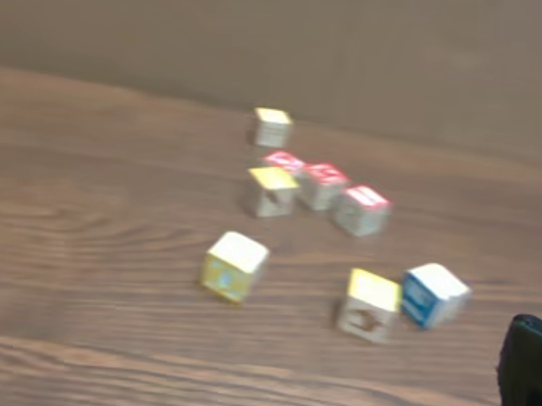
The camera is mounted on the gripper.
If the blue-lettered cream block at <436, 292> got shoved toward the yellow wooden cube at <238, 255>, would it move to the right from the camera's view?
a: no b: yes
a
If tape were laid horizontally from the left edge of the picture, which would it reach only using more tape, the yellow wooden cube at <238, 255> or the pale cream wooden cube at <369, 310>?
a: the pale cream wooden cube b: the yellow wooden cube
a
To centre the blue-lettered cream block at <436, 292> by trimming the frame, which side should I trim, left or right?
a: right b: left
b
